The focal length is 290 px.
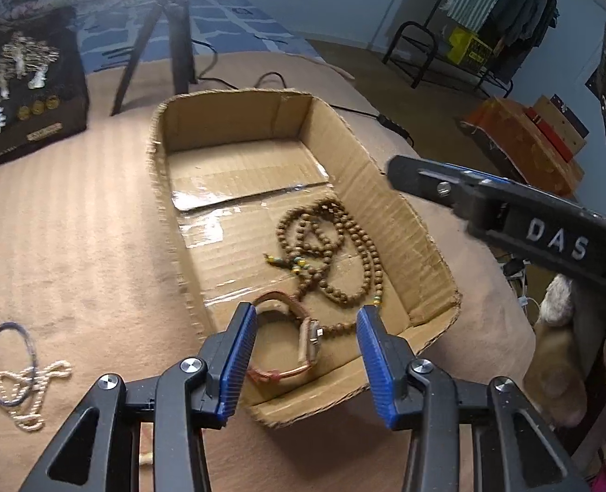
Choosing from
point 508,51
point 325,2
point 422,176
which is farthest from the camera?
point 508,51

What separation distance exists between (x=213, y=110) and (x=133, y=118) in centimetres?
12.7

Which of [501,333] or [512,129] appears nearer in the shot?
[501,333]

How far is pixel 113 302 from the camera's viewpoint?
174 millimetres

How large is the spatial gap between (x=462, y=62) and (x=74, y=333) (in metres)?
2.328

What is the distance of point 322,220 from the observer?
0.865 feet

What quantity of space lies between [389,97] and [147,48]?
122.3cm

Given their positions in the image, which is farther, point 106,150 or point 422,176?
point 106,150

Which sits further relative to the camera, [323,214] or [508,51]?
[508,51]

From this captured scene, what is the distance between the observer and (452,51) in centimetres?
146.2

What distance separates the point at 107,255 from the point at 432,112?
5.410ft

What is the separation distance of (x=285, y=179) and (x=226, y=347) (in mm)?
211

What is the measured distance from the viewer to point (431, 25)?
1.521 meters

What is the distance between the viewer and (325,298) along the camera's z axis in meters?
0.220

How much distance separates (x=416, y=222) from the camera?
0.219 m

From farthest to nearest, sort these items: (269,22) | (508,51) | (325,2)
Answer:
(508,51), (325,2), (269,22)

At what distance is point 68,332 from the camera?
0.150 meters

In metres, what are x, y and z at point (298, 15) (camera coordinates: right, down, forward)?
(-0.030, -1.386, 1.314)

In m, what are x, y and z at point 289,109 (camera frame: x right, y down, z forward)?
(-0.015, -0.145, 0.281)

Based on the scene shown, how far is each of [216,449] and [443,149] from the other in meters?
1.355

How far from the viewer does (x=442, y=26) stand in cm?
151.7

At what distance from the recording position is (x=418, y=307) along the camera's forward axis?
22.5 centimetres

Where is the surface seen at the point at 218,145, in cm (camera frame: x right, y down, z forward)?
(-8.8, -10.5, 27.7)
